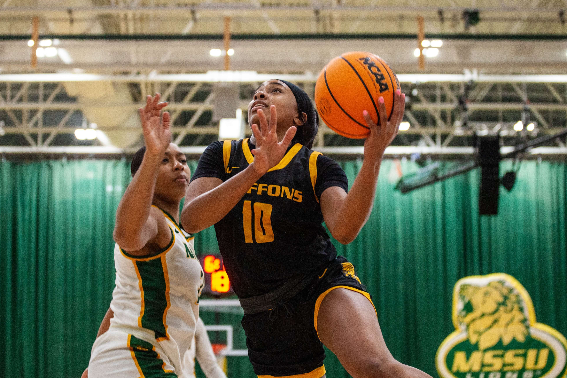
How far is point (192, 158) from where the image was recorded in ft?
37.8

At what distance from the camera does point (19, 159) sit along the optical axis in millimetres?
11434

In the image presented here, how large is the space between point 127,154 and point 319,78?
32.0ft

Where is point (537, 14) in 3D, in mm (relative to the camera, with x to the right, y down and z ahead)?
(4038, -2768, 8472)

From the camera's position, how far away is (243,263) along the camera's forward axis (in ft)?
7.02

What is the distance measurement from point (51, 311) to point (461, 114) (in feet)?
30.8

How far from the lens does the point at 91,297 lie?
35.4 ft

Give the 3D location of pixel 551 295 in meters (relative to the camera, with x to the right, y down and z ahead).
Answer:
(5.56, 2.21, 11.07)

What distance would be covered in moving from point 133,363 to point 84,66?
18.2ft

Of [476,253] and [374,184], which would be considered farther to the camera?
[476,253]

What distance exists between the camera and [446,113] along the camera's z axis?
41.7 ft

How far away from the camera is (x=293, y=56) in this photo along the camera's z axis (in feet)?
22.1

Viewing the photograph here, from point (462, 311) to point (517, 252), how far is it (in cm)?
181

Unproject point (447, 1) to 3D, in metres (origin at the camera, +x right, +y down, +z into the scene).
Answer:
(2.66, -3.04, 8.67)

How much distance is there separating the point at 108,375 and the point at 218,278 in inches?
258

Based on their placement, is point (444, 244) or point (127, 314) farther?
point (444, 244)

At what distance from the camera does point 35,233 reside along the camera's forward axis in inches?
436

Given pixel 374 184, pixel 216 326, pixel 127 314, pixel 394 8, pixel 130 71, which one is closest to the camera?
pixel 374 184

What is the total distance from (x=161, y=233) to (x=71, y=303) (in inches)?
377

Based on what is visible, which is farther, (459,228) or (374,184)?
(459,228)

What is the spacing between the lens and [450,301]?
1094cm

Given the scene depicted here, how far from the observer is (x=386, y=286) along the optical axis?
11067mm

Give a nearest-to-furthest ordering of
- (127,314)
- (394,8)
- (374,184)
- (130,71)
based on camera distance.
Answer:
1. (374,184)
2. (127,314)
3. (394,8)
4. (130,71)
